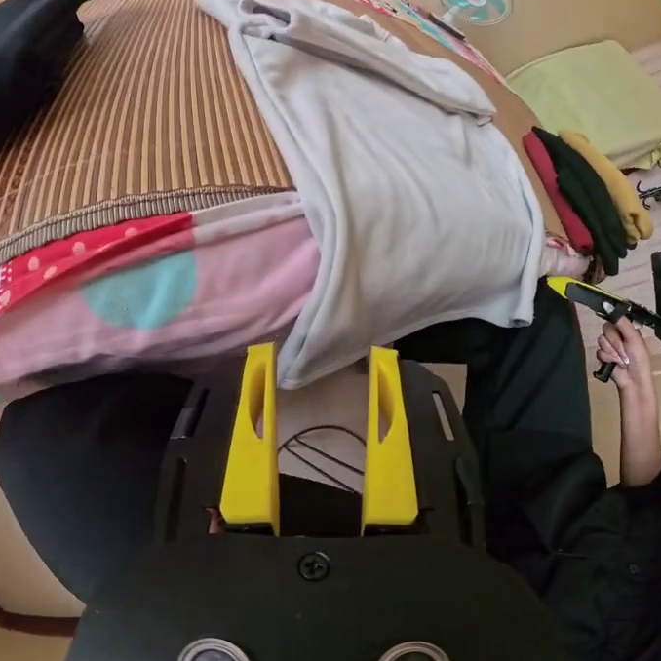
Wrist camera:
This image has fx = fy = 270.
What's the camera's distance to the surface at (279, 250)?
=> 20.4 centimeters.
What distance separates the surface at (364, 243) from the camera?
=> 24.2 centimeters.
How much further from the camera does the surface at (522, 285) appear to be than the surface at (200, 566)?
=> 39.6 centimeters.
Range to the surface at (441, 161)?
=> 33.1 centimeters.
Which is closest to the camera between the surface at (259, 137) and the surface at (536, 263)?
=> The surface at (259, 137).
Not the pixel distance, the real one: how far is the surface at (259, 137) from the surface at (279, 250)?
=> 10.6 centimeters.
